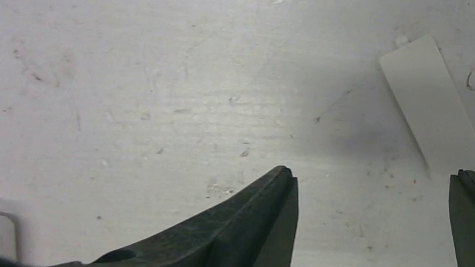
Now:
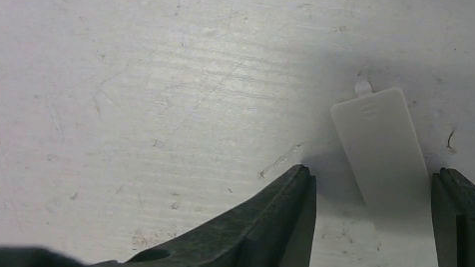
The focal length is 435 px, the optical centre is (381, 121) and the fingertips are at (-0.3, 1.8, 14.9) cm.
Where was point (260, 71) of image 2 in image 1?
[319, 31]
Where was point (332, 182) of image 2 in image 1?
[377, 121]
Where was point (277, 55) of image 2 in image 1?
[334, 16]
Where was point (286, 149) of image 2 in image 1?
[338, 95]
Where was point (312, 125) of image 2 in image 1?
[359, 73]
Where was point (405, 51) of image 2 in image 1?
[431, 8]
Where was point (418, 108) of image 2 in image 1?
[443, 53]
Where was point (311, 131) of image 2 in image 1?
[358, 79]
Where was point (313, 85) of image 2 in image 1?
[360, 39]
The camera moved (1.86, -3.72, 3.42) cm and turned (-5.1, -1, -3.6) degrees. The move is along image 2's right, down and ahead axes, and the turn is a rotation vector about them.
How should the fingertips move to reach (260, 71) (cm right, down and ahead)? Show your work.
Match in image 1: (319, 31)
Lens distortion: small
Corrected for the turn = (319, 31) rotated by (5.1, 1, 3.6) degrees = (333, -14)
Shift in y = -14 - 71 = -85 px
Pixels from centre = -14 - 121 = -135 px
Depth = (focal length * move down - pixels from centre * move ahead) / shift = (435 * (-3.72) - (-135) * 3.42) / (-85) = (-1618.2 - (-461.7)) / (-85) = -1156.5 / (-85) = 13.6 cm
Right of the camera = (x - centre x) * depth / focal length = (260 - 381) * 13.6 / 435 = -3.8 cm
Down from the camera = (y - centre y) * depth / focal length = (71 - 121) * 13.6 / 435 = -1.6 cm
From the fingertips = (right, down, depth) - fingertips = (-3.8, -1.6, 13.6) - (-0.3, 1.8, 14.9) = (-3.5, -3.4, -1.3) cm
Between the fingers? no
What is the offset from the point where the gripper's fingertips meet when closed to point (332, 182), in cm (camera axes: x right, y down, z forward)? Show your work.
Match in image 1: (377, 121)
Lens distortion: small
Corrected for the turn = (377, 121) rotated by (5.1, 1, 3.6) degrees = (386, 82)
Shift in y = 82 - 182 = -100 px
Pixels from centre = 82 - 121 = -39 px
Depth = (focal length * move down - pixels from centre * move ahead) / shift = (435 * (-3.72) - (-39) * 3.42) / (-100) = (-1618.2 - (-133.38)) / (-100) = -1484.82 / (-100) = 14.8 cm
Right of the camera = (x - centre x) * depth / focal length = (332 - 381) * 14.8 / 435 = -1.7 cm
Down from the camera = (y - centre y) * depth / focal length = (182 - 121) * 14.8 / 435 = 2.1 cm
From the fingertips = (right, down, depth) - fingertips = (-1.7, 2.1, 14.8) - (-0.3, 1.8, 14.9) = (-1.4, 0.3, -0.1) cm
Between the fingers? yes
